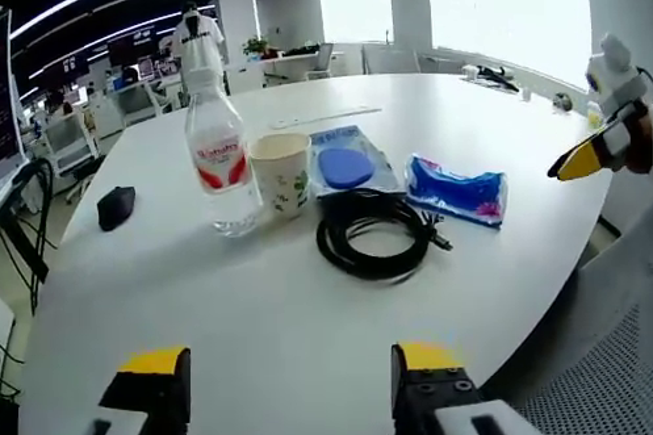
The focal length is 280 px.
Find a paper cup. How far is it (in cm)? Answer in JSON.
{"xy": [281, 179], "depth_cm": 27.5}
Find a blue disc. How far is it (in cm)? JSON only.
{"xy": [343, 163], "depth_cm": 38.7}
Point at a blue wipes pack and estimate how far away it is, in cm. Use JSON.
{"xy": [459, 192], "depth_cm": 29.9}
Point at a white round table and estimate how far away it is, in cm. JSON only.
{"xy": [258, 334], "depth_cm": 20.3}
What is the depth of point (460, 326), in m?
0.179
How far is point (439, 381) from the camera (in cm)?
7.4
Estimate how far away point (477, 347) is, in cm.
16.1
